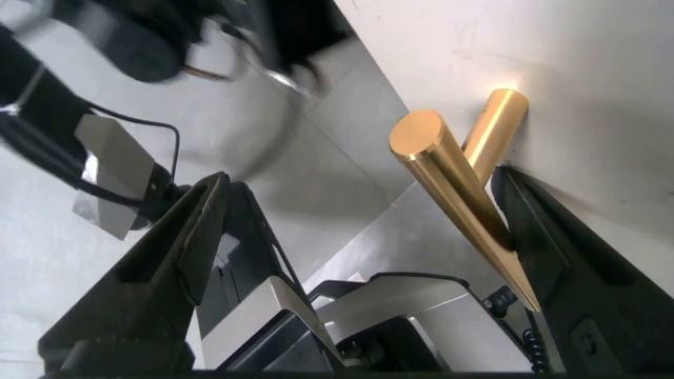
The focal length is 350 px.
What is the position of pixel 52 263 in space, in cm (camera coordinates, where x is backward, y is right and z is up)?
(-53.6, -44.2, -11.2)

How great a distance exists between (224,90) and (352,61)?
0.690ft

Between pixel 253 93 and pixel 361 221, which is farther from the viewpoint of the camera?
pixel 361 221

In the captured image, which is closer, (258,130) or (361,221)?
(258,130)

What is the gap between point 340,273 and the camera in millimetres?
948

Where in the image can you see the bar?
(448, 173)

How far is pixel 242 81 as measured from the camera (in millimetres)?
537

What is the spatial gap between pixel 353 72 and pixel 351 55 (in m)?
0.029

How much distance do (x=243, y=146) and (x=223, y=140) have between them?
0.036 meters

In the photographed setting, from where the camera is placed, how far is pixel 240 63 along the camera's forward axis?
0.517 m

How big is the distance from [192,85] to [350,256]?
0.594 metres

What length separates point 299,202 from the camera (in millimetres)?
761

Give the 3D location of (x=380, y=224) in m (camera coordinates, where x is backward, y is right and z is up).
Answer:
(-0.910, 0.114, -0.087)

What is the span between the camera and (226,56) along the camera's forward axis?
504 mm

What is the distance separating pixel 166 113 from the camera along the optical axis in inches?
21.08

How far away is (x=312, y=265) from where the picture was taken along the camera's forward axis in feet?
3.074

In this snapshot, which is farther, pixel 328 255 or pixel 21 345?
pixel 328 255

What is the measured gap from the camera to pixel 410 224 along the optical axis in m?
0.901
